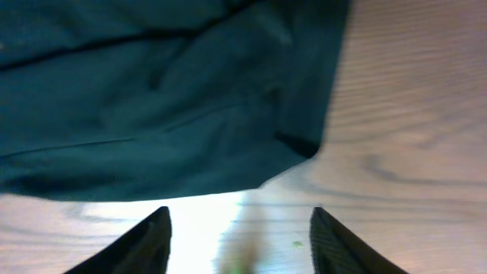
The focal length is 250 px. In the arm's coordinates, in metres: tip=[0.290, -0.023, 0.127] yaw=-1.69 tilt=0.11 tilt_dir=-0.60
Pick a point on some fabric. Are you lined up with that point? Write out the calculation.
Fabric: at (164, 93)
Where the gripper would land: (234, 125)
Offset right in the picture ~ -0.059 m
Offset up in the picture ~ 0.029 m
Picture right, in the arm's axes = (cos(yaw), sin(yaw)) = (cos(-1.69), sin(-1.69)) = (-0.119, -0.993)
Picture up, in the arm's axes = (-sin(yaw), cos(yaw)) = (0.993, -0.119)
Move = offset right * picture right + offset up * picture up = -0.059 * (-0.119, -0.993) + 0.029 * (0.993, -0.119) = (0.036, 0.055) m
Target = tip + move = (0.290, -0.023) + (0.036, 0.055) = (0.326, 0.032) m
Length of the move = sqrt(0.036**2 + 0.055**2) = 0.066 m
Lined up (within 0.02 m)? 0.066 >= 0.02, so no
